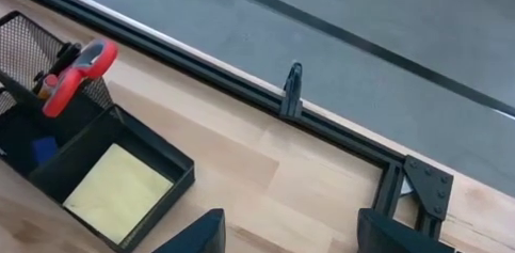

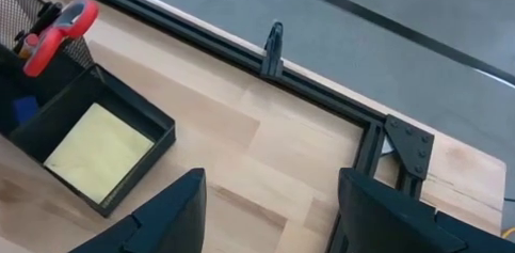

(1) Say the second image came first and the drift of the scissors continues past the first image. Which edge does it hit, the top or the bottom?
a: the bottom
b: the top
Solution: a
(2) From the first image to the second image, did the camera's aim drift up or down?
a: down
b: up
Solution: a
